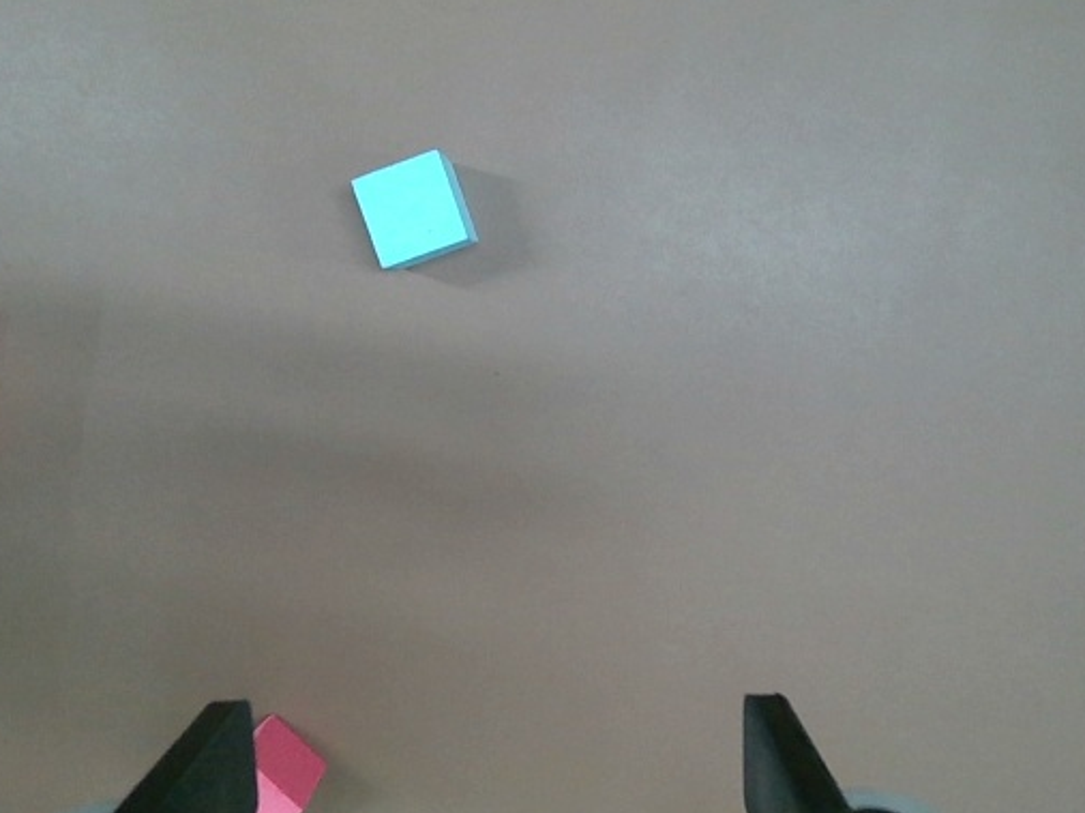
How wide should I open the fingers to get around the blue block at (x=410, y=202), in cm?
approximately 6.4 centimeters
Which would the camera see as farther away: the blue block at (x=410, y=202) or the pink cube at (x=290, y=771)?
the pink cube
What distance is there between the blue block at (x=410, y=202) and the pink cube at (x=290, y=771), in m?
approximately 0.427 meters
